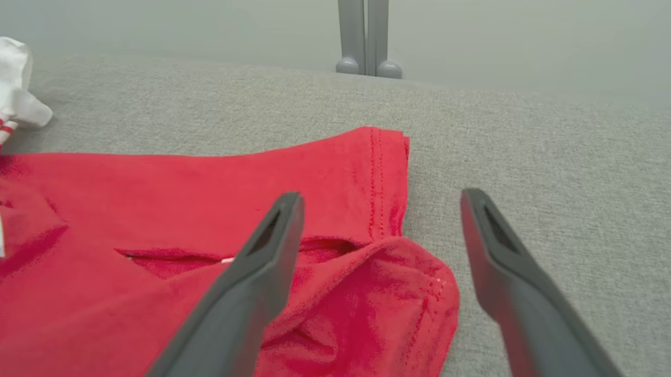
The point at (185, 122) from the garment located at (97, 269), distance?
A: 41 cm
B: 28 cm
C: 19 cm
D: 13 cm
D
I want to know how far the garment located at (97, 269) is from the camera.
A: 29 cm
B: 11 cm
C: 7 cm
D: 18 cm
D
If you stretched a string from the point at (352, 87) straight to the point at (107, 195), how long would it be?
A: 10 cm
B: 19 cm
B
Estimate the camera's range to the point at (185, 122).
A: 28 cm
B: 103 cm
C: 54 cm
A
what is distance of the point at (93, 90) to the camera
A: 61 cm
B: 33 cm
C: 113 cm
B
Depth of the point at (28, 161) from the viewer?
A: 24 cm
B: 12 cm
A
